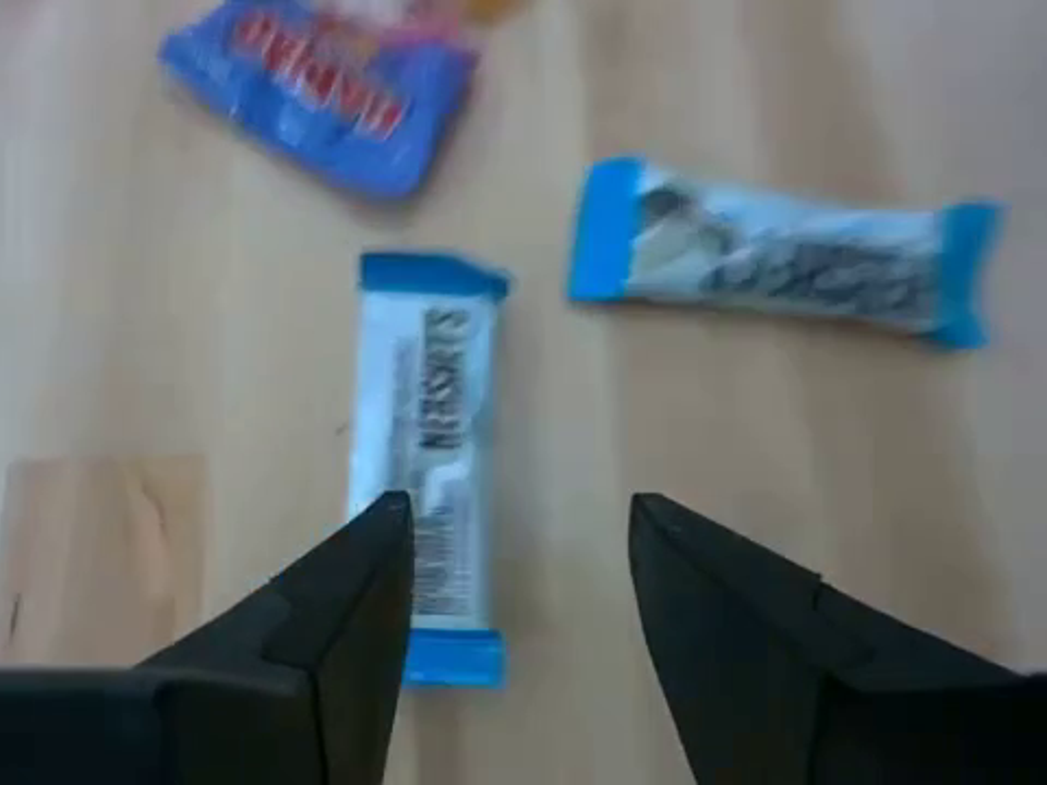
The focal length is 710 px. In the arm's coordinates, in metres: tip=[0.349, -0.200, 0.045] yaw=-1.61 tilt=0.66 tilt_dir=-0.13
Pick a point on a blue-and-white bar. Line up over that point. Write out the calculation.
Blue-and-white bar: pixel (432, 469)
Where the gripper would land: (497, 548)
Error right in the picture ≈ -0.014 m
Error up in the picture ≈ 0.014 m
Picture right, in the arm's axes = (cos(yaw), sin(yaw)) = (cos(-1.61), sin(-1.61)) = (-0.039, -0.999)
Picture up, in the arm's axes = (-sin(yaw), cos(yaw)) = (0.999, -0.039)
Move = error right × picture right + error up × picture up = -0.014 × (-0.039, -0.999) + 0.014 × (0.999, -0.039) = (0.015, 0.013) m
New position = tip + move = (0.349, -0.200) + (0.015, 0.013) = (0.364, -0.187) m
Length of the move = √(0.015² + 0.013²) = 0.01985 m
Lined up to begin with (within 0.02 m)? 0.01985 < 0.02, so yes
